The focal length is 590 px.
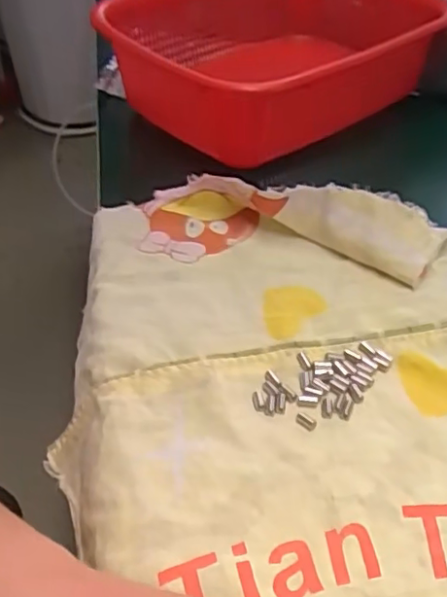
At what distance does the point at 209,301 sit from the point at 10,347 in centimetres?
130.7

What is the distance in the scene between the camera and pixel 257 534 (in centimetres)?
23.9

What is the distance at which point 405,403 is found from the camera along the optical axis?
0.968ft

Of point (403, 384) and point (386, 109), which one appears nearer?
point (403, 384)

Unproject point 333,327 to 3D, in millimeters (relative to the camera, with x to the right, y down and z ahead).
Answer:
(64, 17, 339)

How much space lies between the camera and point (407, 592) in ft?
0.70

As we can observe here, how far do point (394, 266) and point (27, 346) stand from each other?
1.33 meters

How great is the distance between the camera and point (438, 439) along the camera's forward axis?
27.3 centimetres

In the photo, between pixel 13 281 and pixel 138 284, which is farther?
pixel 13 281

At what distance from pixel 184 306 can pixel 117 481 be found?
13.0 centimetres

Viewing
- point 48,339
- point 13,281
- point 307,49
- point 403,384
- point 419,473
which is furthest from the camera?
point 13,281

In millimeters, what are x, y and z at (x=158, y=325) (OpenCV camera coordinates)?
(-37, 17, 350)

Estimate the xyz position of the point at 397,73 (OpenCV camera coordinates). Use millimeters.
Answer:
(148, -186, 523)

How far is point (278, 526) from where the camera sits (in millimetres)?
241

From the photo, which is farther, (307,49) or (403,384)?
(307,49)

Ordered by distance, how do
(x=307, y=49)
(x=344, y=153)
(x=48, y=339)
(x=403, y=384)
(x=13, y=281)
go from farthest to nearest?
(x=13, y=281)
(x=48, y=339)
(x=307, y=49)
(x=344, y=153)
(x=403, y=384)

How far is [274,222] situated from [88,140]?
6.848 feet

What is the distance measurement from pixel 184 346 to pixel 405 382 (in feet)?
0.40

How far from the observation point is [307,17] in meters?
0.66

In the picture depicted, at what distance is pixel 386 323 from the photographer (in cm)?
34.0

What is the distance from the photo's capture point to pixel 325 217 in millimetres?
394

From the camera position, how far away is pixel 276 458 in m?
0.27

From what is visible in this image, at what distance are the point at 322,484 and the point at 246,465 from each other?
0.04 m
